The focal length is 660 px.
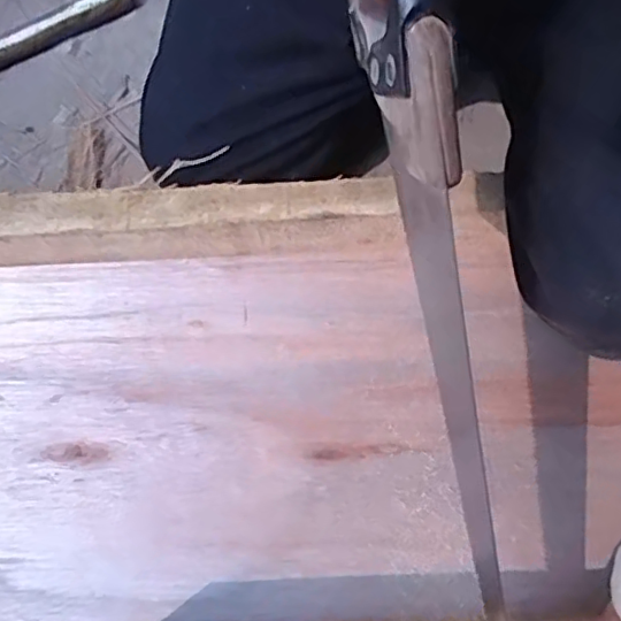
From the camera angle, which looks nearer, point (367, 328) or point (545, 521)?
point (545, 521)

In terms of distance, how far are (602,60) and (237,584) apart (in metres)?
0.414

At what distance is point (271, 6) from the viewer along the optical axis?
0.471 metres

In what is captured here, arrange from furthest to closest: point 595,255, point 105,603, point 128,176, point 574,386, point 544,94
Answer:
point 128,176 > point 574,386 > point 105,603 > point 544,94 > point 595,255

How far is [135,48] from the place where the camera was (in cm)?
68.3

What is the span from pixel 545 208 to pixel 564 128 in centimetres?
4.8

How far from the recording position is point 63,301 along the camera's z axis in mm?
545

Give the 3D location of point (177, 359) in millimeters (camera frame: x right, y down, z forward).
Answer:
(-105, 41, 524)

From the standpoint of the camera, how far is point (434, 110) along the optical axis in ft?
0.956

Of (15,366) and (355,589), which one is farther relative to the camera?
(15,366)

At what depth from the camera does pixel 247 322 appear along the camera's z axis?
53.2 cm

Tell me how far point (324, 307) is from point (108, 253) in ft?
0.586

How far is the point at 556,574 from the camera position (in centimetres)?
45.9

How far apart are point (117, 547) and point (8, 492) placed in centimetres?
9.5

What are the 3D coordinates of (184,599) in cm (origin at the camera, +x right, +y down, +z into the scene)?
(-9.1, 21.1, 46.1)

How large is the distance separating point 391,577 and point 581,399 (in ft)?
0.665

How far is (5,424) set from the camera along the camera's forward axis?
50.8 centimetres

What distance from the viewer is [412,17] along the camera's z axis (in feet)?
0.941

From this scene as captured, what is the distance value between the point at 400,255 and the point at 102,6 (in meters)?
0.407

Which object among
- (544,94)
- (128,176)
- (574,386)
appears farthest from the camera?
(128,176)

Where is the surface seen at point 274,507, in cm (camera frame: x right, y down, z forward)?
(-2.7, 15.0, 48.3)

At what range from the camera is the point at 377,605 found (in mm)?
455
